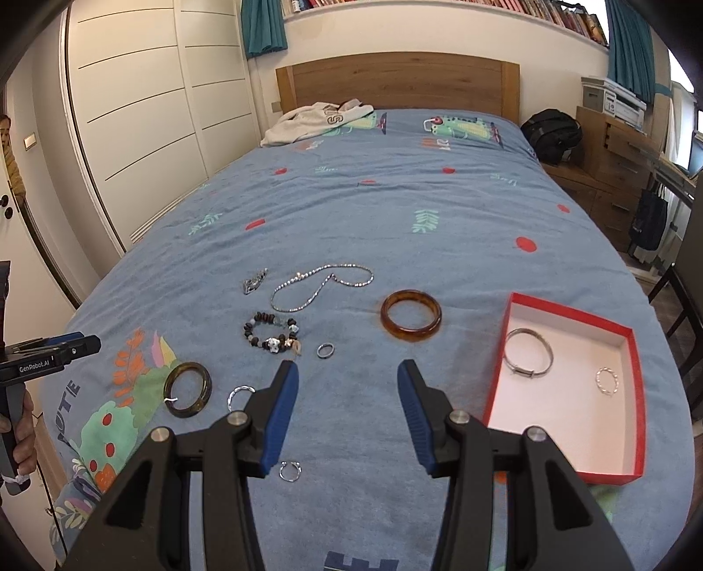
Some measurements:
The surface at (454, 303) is 0 mm above the bed.
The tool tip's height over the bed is 138 mm.
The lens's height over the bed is 254 mm.
